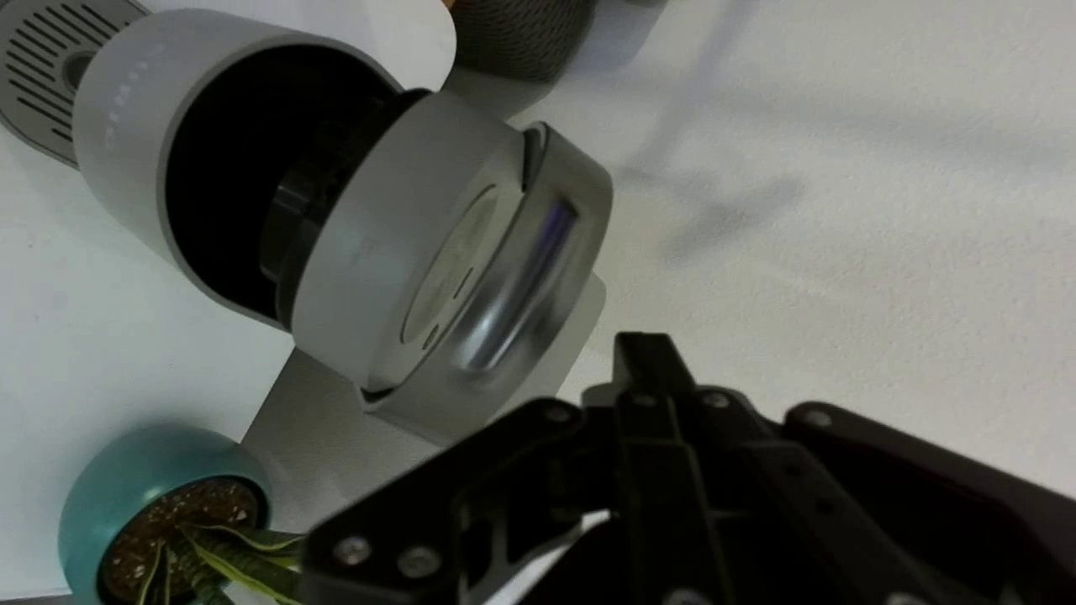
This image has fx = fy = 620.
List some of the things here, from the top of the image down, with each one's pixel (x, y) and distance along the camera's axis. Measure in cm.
gray coffee machine: [436, 254], 17.3 cm
teal plant pot: [143, 465], 47.7 cm
green snake plant: [265, 562], 44.8 cm

